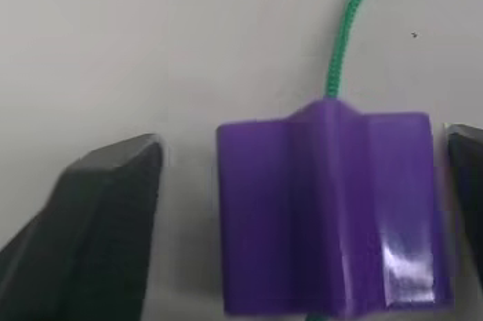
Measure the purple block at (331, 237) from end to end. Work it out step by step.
Actual size ~ 2.8 cm
Edges: (316, 102), (340, 317)
Apparent size = sqrt((340 - 316)**2 + (317 - 102)**2) = 216 px
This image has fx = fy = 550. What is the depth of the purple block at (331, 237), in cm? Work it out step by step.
Distance = focal length * actual size / apparent size = 550 * 2.8 / 216 = 7.1 cm
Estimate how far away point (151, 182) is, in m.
0.092
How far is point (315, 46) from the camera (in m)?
0.107
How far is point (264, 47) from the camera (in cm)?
10.8
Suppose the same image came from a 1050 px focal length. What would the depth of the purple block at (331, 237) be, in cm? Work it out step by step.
Distance = focal length * actual size / apparent size = 1050 * 2.8 / 216 = 13.6 cm
